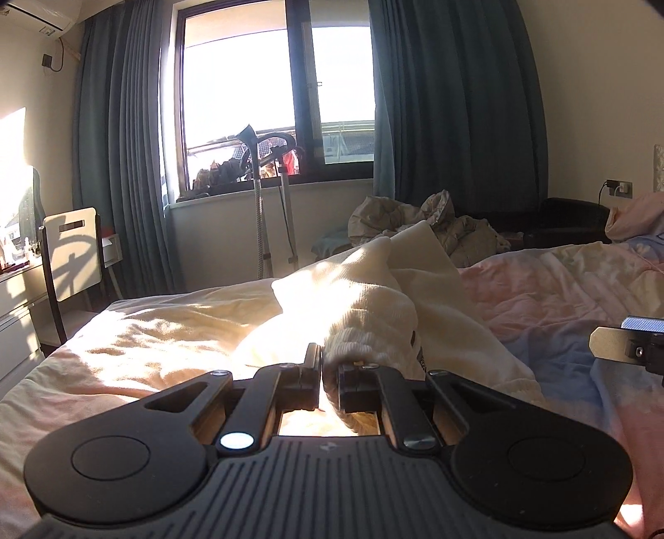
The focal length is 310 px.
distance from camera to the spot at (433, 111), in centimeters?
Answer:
151.2 cm
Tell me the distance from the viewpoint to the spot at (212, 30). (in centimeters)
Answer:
149.9 cm
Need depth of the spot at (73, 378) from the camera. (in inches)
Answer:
12.2 in
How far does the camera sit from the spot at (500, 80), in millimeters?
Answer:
1466 mm
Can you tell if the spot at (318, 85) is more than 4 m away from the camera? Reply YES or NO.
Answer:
NO
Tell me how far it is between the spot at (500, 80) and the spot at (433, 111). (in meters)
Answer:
0.604 m
